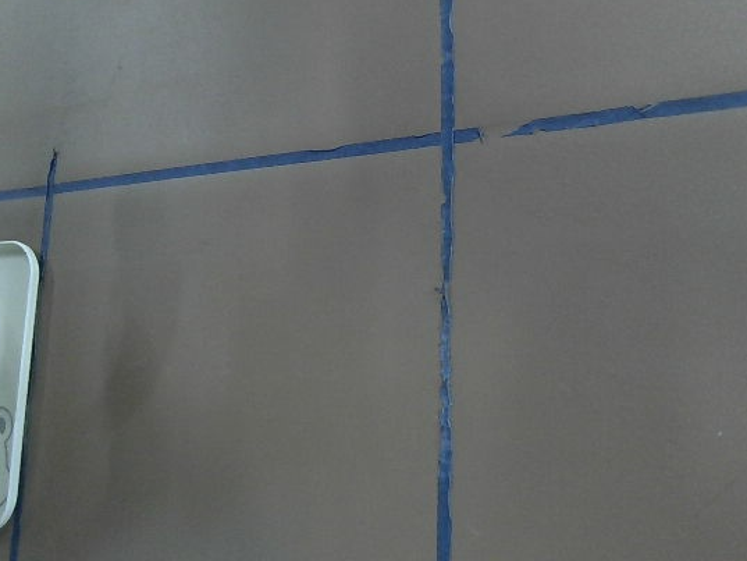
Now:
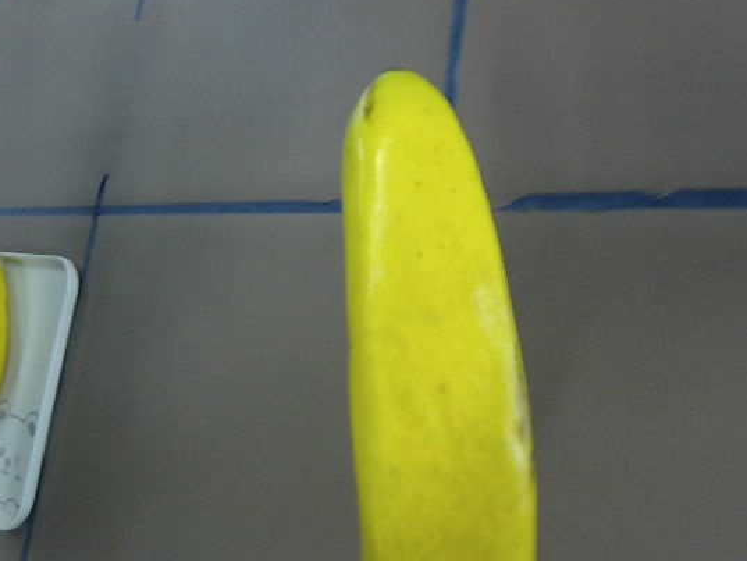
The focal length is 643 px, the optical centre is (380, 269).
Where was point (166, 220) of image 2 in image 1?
[144, 188]
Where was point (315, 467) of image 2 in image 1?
[360, 385]
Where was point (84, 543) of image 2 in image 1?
[95, 521]
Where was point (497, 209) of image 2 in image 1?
[506, 136]
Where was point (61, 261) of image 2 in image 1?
[19, 246]
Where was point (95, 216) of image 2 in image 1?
[49, 196]
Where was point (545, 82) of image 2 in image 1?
[535, 27]
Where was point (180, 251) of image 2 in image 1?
[167, 215]
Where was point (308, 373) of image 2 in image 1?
[338, 305]
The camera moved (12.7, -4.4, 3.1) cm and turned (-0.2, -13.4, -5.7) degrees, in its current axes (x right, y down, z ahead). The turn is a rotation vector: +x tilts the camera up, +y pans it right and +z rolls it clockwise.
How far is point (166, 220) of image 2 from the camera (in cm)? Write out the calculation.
Match in image 1: (144, 188)
Lens distortion: small
With the camera's turn undone = (144, 188) rotated by (0.2, 13.4, 5.7) degrees = (312, 176)
Shift in x = 312 - 166 = 146 px
Pixels from centre = 312 - 380 = -68 px
Depth = (focal length · move right - pixels from centre · move ahead) / shift = (643 · 12.7 - (-68) · 3.1) / 146 = (8166.1 - (-210.8)) / 146 = 8376.9 / 146 = 57.4 cm
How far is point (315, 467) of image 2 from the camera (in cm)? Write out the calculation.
Match in image 1: (360, 385)
Lens distortion: small
With the camera's turn undone = (360, 385) rotated by (0.2, 13.4, 5.7) degrees = (500, 390)
Shift in x = 500 - 315 = 185 px
Pixels from centre = 500 - 380 = 120 px
Depth = (focal length · move right - pixels from centre · move ahead) / shift = (643 · 12.7 - 120 · 3.1) / 185 = (8166.1 - 372) / 185 = 7794.1 / 185 = 42.1 cm
